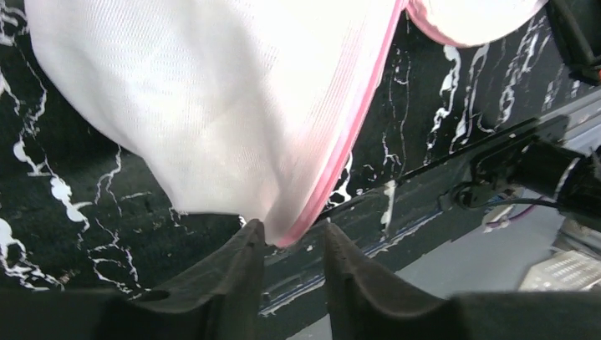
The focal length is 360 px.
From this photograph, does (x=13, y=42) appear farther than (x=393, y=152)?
No

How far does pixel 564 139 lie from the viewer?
1.689 feet

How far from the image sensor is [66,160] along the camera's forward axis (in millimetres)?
184

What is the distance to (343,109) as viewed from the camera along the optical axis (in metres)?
0.116

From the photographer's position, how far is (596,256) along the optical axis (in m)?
0.666

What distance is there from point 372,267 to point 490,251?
0.532 m

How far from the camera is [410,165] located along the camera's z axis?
34.6 cm

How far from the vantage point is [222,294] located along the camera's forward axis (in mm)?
73

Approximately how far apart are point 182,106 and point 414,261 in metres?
0.359

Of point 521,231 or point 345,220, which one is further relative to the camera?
point 521,231

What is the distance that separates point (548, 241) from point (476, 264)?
258 mm

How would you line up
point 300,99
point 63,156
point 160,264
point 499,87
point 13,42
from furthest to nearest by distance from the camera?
point 499,87 > point 160,264 > point 63,156 > point 13,42 > point 300,99

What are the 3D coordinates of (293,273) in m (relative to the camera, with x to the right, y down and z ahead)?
(-0.006, 0.092, 0.318)

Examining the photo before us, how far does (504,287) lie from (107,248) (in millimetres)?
672

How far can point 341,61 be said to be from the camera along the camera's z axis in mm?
114

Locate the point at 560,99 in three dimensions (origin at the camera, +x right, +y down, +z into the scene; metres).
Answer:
(0.336, -0.090, 0.468)

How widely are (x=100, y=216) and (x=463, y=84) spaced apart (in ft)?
1.050

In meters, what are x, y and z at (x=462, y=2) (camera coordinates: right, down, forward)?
(0.106, -0.109, 0.238)

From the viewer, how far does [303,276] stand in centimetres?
32.7

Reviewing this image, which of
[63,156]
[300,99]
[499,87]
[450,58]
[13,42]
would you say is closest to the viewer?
[300,99]

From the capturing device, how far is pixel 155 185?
0.215 m

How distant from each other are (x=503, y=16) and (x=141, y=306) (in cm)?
29.3

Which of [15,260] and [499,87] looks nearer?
[15,260]
